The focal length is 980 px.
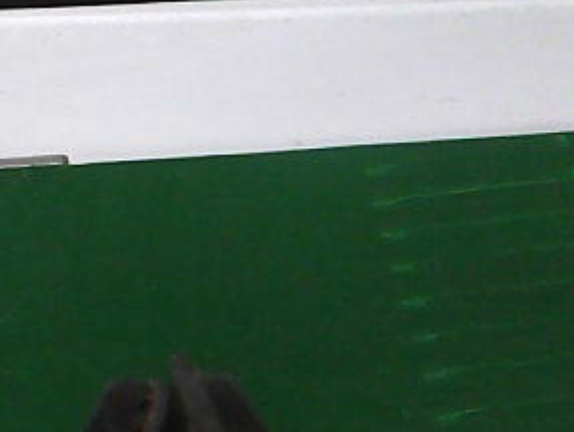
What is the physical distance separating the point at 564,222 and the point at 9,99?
276 mm

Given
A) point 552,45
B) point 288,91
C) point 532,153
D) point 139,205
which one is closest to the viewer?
point 139,205

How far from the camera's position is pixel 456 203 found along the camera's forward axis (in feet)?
1.229

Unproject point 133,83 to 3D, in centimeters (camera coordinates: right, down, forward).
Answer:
(-7.9, -6.9, 50.6)

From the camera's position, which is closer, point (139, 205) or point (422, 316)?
point (422, 316)

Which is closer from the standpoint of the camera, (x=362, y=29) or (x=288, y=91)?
(x=288, y=91)

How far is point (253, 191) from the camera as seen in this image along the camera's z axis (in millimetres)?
372

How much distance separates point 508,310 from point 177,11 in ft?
0.929

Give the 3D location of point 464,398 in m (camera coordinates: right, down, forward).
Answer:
(0.055, 0.058, 0.321)

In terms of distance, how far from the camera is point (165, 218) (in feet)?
1.185

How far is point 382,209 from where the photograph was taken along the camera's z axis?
1.215 ft

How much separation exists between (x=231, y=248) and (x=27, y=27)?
0.243 metres

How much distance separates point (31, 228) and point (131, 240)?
0.124 feet

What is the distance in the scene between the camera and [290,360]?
0.325m

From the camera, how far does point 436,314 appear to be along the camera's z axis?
342mm

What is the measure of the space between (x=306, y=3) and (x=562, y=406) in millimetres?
305

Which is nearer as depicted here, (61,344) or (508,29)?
(61,344)

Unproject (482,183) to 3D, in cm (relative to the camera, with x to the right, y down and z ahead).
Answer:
(7.2, -1.2, 38.2)

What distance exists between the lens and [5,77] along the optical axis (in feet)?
1.647

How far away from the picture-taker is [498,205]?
0.375 m

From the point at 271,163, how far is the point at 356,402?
10.6cm

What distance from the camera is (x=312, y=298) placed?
13.49 inches

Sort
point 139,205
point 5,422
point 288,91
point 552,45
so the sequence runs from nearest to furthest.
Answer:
point 5,422, point 139,205, point 288,91, point 552,45
